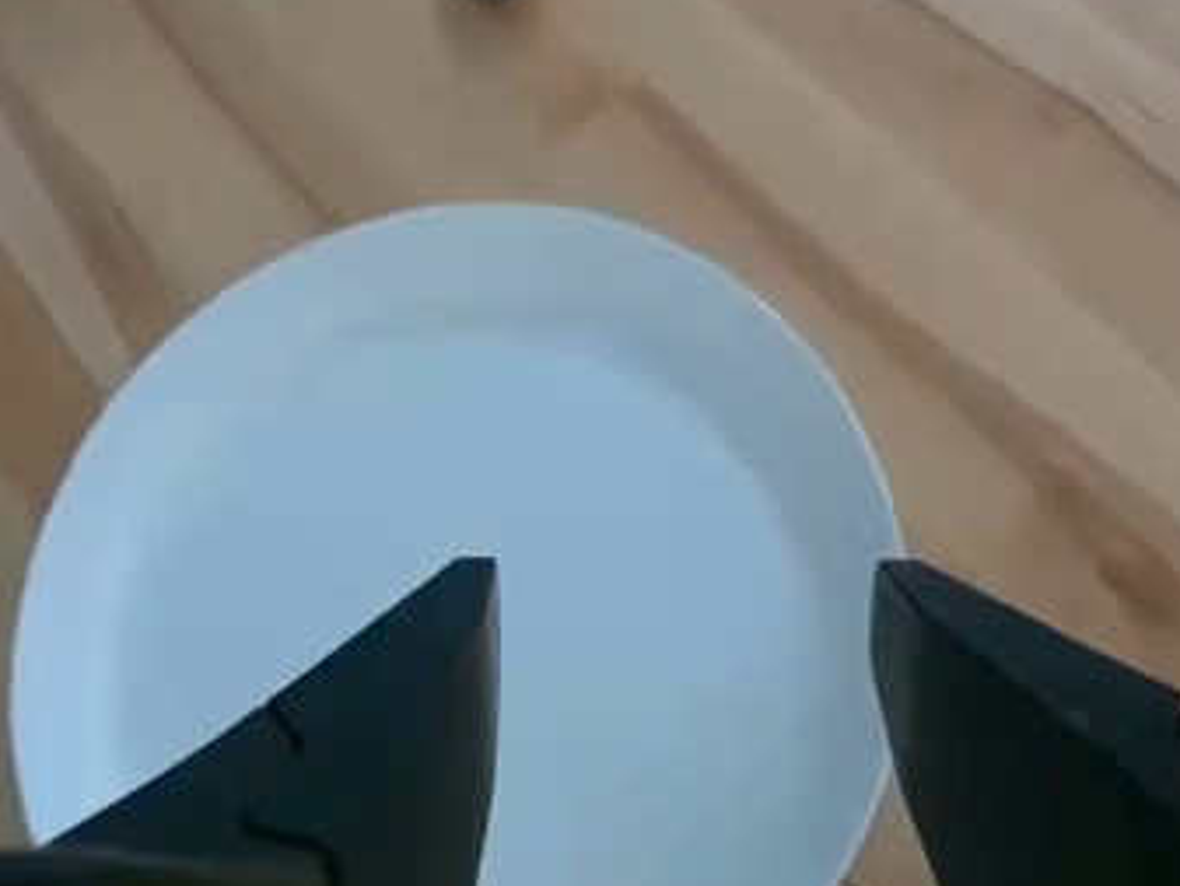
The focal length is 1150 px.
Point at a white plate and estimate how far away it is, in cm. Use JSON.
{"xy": [491, 383], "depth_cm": 38.2}
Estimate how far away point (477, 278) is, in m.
0.385
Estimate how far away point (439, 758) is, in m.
0.077
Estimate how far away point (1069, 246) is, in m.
0.376
